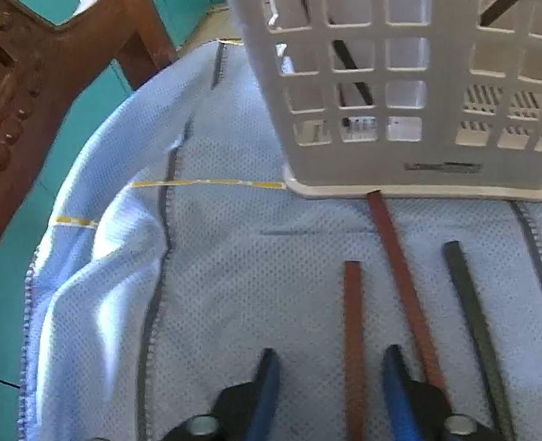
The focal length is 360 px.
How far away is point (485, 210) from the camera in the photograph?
15.3cm

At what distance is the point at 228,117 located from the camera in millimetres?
226

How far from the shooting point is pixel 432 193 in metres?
0.161

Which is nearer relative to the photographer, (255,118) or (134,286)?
(134,286)

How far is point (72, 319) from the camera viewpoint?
16.3 cm

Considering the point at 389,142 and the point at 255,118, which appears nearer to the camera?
the point at 389,142

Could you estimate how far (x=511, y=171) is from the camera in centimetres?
14.3

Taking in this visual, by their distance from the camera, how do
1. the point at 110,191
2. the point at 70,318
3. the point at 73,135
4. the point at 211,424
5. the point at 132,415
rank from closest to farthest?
the point at 211,424, the point at 132,415, the point at 70,318, the point at 110,191, the point at 73,135

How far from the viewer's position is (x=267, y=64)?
12.6cm

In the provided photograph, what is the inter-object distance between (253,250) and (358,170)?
6.2cm

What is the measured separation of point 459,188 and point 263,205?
9.8 cm

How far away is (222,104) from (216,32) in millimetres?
1136

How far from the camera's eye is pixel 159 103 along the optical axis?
244mm

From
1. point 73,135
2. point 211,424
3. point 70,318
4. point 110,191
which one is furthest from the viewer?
point 73,135

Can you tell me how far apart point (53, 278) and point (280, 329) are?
14.1cm

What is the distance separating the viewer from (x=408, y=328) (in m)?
0.134

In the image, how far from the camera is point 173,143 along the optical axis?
22.5cm

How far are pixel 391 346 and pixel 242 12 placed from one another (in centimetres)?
12.6

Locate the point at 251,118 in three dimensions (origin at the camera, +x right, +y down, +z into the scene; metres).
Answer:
(-0.013, -0.064, 0.220)

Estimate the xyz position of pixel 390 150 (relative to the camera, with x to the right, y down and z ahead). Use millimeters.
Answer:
(51, -32, 151)

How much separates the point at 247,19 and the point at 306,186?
9.1cm

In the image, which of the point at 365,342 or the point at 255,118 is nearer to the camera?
the point at 365,342

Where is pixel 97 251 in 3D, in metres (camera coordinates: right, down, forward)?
(-0.102, 0.015, 0.193)
